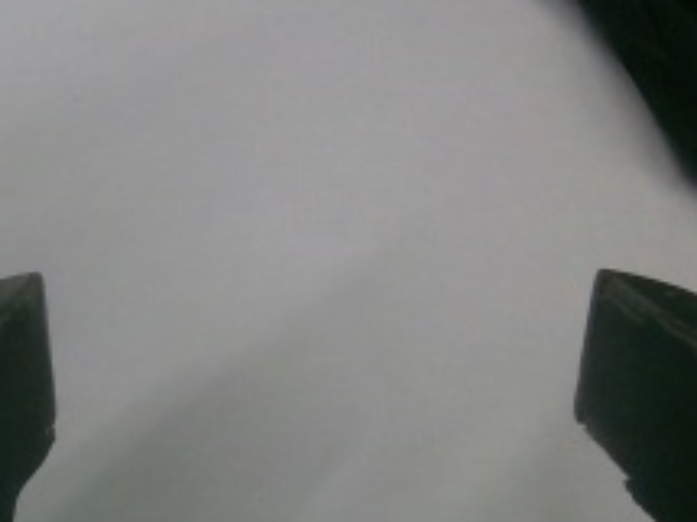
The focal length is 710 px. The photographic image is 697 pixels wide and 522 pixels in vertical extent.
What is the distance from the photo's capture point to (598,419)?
0.098 metres

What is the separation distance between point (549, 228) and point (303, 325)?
70 millimetres

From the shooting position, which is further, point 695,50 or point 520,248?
point 695,50

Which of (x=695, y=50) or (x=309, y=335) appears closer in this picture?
(x=309, y=335)

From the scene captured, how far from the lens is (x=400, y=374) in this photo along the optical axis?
0.489 feet

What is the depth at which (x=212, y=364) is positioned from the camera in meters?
0.139

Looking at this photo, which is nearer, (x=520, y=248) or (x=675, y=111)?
(x=520, y=248)

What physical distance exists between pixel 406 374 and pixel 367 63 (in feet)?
0.303

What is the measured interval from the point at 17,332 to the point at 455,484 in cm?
9.1

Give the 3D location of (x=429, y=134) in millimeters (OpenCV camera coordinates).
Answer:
(20, -33, 189)

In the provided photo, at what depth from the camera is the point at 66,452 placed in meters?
0.123

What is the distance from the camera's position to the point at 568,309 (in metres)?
0.169

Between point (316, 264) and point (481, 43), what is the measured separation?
0.096 m

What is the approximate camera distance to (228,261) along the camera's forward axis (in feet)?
0.502

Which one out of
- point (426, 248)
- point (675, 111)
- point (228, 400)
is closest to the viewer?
point (228, 400)

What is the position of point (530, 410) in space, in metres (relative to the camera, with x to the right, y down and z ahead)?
(0.037, 0.031, 0.152)

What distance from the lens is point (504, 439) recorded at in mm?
147

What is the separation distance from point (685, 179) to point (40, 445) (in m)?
0.179

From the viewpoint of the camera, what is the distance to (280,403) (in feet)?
0.455

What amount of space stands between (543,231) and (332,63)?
71mm

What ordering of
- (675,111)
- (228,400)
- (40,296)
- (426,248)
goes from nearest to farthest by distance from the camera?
(40,296) → (228,400) → (426,248) → (675,111)

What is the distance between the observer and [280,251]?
0.518 ft

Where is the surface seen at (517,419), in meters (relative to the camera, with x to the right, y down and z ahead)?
(0.034, 0.033, 0.150)
